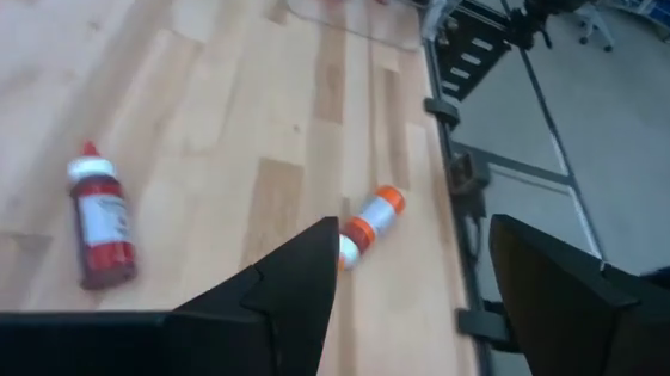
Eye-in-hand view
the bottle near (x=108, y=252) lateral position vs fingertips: Left by 7.9in
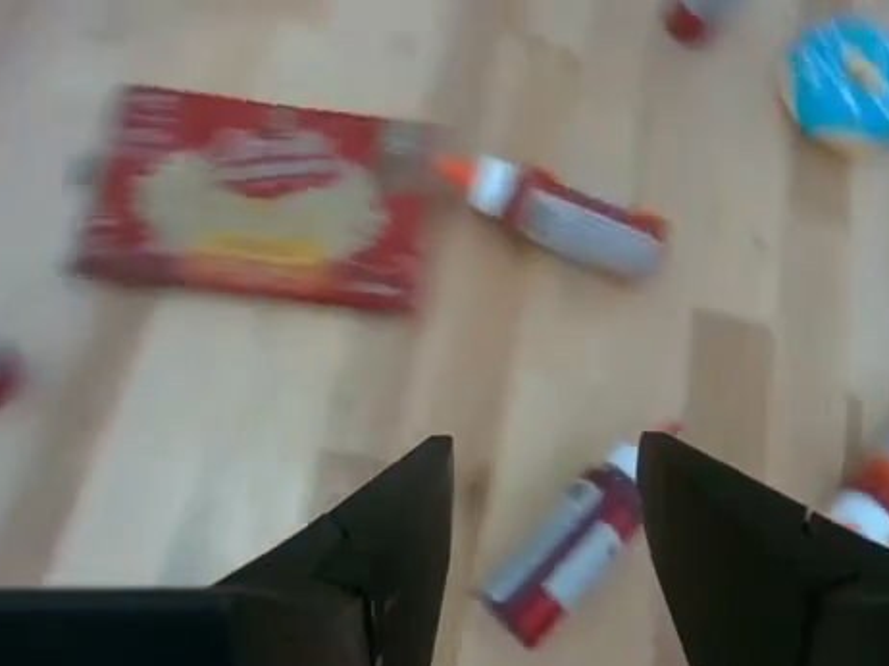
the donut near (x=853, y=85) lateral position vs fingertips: Right by 7.8in
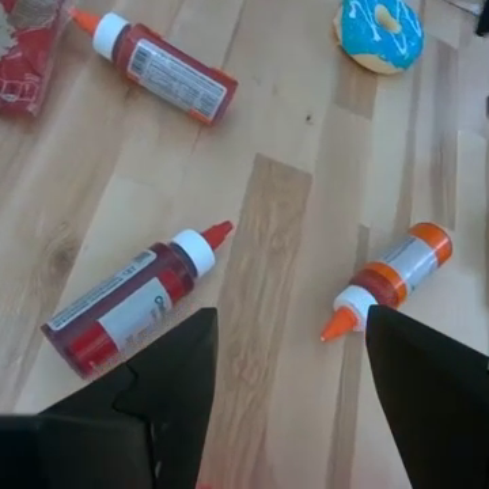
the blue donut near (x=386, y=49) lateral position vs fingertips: Right by 3.8in
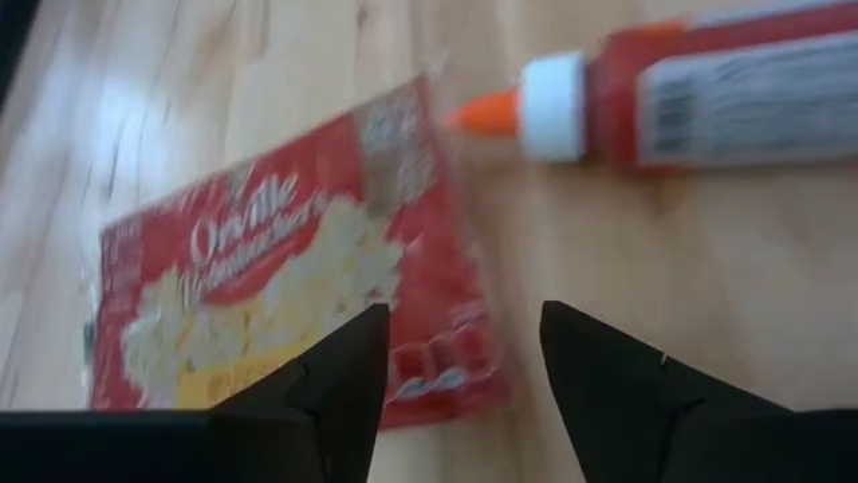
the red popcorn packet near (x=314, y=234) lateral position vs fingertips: Left by 1.8in
